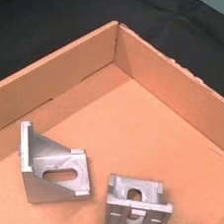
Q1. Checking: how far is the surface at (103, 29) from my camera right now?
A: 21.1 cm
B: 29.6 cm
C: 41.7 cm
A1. B

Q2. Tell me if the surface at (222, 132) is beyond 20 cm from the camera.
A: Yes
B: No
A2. A

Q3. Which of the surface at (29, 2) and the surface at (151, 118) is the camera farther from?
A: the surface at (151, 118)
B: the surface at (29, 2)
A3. B

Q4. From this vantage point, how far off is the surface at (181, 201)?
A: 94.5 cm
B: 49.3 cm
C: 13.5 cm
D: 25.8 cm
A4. D

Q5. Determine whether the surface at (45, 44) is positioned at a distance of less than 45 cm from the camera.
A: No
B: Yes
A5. B

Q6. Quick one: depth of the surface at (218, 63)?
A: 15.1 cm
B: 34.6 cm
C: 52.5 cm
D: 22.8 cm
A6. B

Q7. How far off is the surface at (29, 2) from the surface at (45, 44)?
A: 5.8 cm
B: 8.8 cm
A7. A

